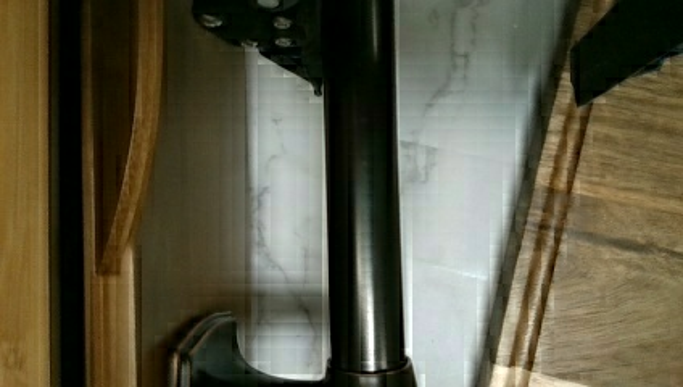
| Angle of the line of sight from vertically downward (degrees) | 5 |
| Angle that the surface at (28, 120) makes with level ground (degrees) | 1 |
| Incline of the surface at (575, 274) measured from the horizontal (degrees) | 1 |
